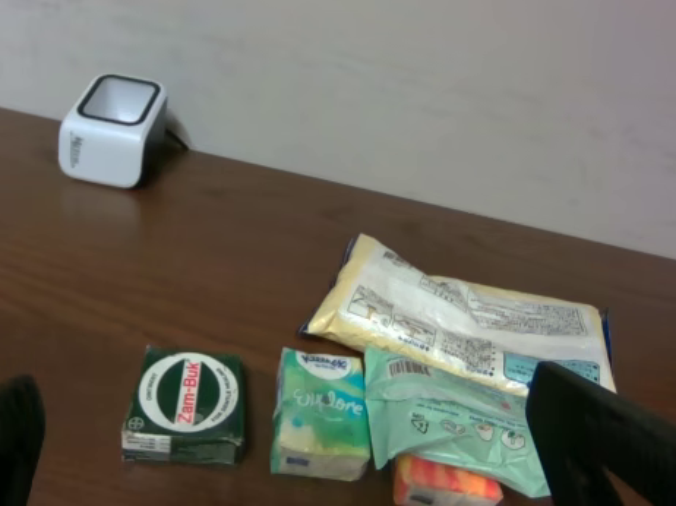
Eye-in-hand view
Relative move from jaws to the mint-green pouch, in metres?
Approximately 0.098 m to the right, 0.114 m down and 0.114 m forward.

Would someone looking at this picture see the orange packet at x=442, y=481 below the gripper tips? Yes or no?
Yes.

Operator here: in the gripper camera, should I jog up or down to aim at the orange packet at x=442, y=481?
Down, in the image.

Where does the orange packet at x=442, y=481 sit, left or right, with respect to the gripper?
Right, that's it.

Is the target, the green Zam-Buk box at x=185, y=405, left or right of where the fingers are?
Left.

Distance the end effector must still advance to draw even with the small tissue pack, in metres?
Close to 0.127 m.

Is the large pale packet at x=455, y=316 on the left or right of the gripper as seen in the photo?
That's right.

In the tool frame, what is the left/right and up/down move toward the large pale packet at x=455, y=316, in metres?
In the gripper's frame, pointing the fingers straight at the large pale packet at x=455, y=316 calls for a shift of 0.131 m to the right and 0.125 m down.

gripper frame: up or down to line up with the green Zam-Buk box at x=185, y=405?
In gripper coordinates, the vertical direction toward the green Zam-Buk box at x=185, y=405 is down.

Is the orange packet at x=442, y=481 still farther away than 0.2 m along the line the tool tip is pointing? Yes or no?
No

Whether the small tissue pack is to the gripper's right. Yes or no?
Yes

